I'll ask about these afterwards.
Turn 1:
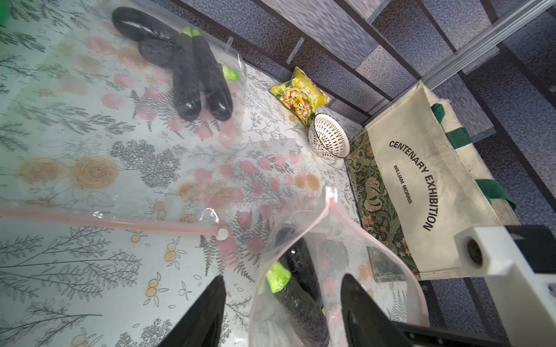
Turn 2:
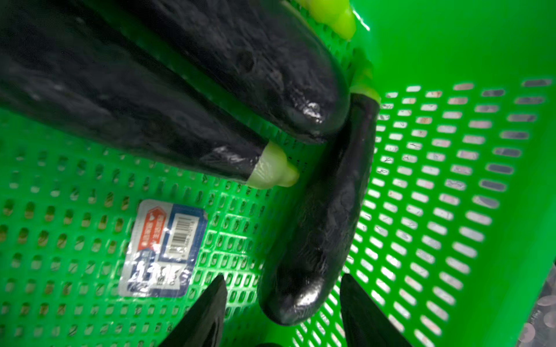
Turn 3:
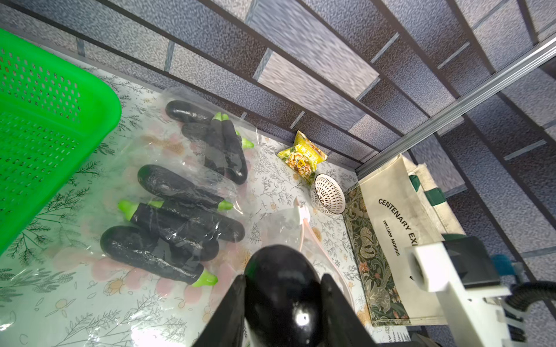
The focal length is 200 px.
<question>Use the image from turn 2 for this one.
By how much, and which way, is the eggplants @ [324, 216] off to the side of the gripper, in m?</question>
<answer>Right 0.024 m.</answer>
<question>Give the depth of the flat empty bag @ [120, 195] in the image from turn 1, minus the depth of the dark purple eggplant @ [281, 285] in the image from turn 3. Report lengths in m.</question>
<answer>0.150 m.</answer>
